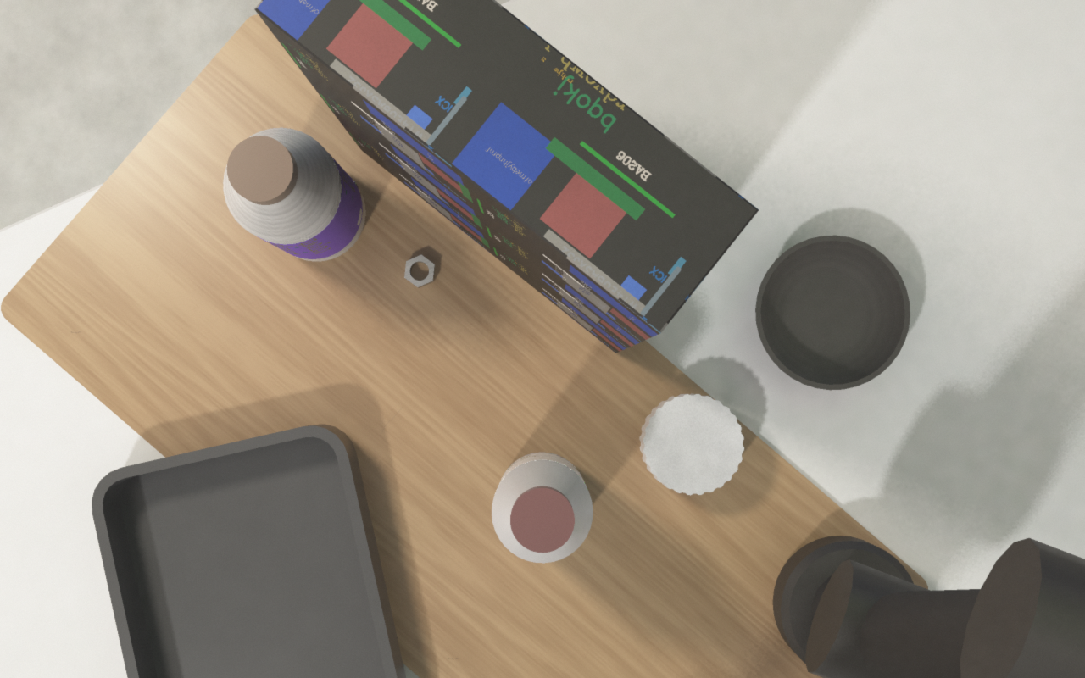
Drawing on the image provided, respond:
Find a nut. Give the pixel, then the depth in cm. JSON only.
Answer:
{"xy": [415, 261], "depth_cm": 80.7}

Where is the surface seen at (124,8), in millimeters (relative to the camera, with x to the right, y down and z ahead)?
(-474, -375, 1629)

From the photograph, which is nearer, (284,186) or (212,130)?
(284,186)

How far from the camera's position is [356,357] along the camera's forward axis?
0.814 m

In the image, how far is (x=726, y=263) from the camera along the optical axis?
81.9 cm

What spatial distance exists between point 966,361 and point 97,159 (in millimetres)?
1118

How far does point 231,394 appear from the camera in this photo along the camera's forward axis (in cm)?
81.3

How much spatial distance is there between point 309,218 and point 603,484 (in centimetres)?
23.5

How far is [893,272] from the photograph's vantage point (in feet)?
2.603

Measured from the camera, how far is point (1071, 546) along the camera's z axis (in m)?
0.813

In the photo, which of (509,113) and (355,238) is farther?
(355,238)

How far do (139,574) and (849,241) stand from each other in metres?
0.437

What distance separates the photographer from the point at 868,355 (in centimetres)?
80.5

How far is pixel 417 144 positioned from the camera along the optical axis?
0.528 meters

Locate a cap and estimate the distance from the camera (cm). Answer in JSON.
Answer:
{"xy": [692, 443], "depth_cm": 78.4}

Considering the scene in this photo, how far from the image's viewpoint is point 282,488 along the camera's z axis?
80.8 centimetres

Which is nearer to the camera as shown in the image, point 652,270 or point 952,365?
point 652,270

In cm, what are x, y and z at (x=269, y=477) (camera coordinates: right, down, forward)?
(-15.3, 7.8, 80.8)

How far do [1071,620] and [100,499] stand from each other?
1.706 ft
